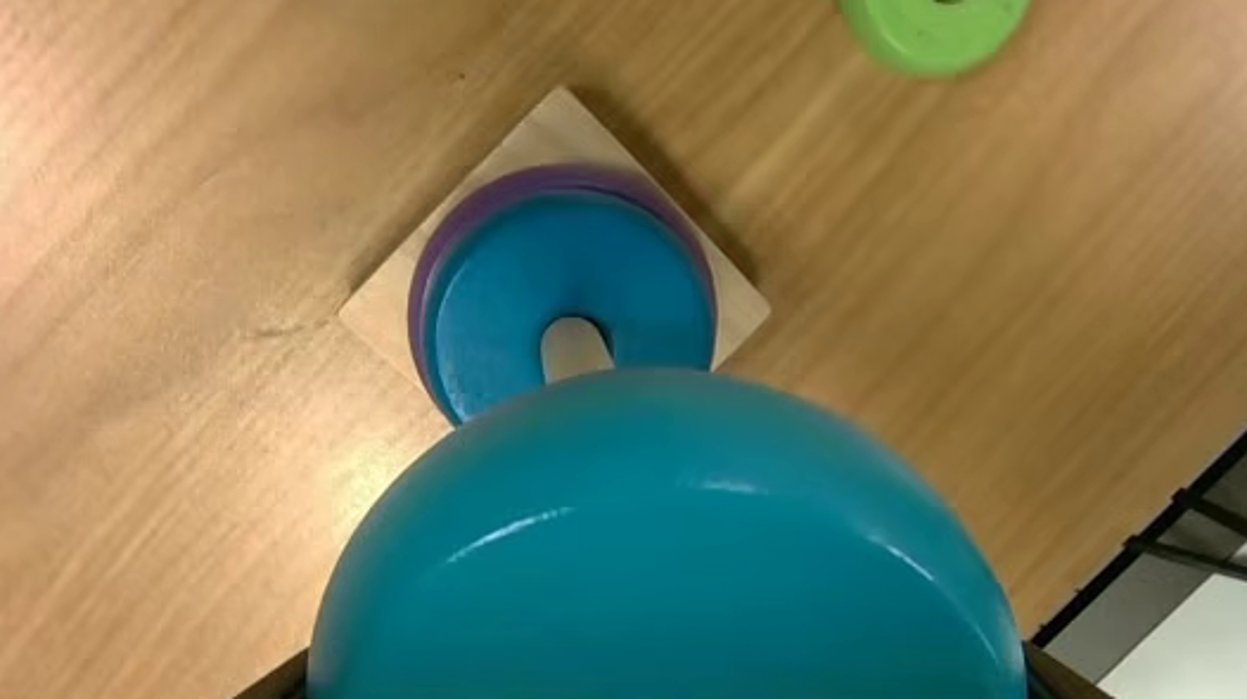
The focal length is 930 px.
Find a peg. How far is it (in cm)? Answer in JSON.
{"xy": [577, 349], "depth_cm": 19.8}
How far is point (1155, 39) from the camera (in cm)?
27.5
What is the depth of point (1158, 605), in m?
0.35
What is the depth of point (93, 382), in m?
0.25
